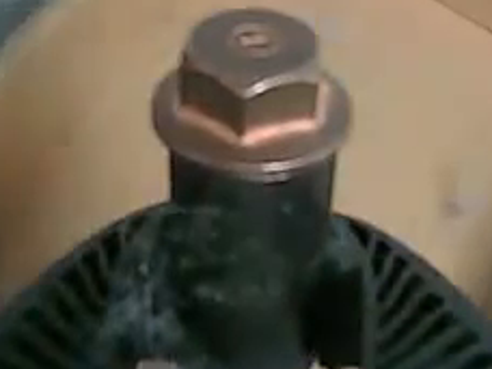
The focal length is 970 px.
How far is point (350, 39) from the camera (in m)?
0.287
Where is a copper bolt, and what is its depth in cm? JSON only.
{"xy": [249, 106], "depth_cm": 9.6}
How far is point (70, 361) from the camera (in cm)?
9.3
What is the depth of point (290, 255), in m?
0.104
